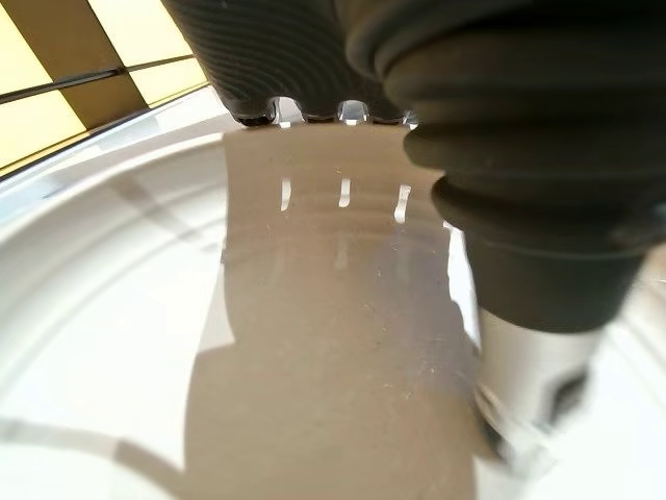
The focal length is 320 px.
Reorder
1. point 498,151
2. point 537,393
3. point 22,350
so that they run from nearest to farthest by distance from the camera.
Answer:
point 498,151, point 537,393, point 22,350

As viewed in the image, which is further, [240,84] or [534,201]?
[240,84]

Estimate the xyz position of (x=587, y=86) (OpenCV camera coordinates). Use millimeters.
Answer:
(36, -26, 47)

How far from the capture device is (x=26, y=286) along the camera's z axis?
0.128 meters

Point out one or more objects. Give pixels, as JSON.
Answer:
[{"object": "plate", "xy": [157, 345]}]

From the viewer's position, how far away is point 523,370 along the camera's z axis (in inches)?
3.18

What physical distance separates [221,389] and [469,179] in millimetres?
102

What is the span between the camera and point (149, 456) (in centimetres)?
10.2

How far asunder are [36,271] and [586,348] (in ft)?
0.605

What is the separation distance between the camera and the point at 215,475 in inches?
4.11

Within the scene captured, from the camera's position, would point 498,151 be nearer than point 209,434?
Yes

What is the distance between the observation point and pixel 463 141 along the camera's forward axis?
59 millimetres

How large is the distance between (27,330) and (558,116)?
0.582 feet

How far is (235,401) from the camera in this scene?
0.112 meters

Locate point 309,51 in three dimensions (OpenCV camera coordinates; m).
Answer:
(-0.008, -0.054, 0.081)

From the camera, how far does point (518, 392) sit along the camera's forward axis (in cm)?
9.0

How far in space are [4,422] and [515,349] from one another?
5.94 inches

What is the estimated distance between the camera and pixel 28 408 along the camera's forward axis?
0.106m
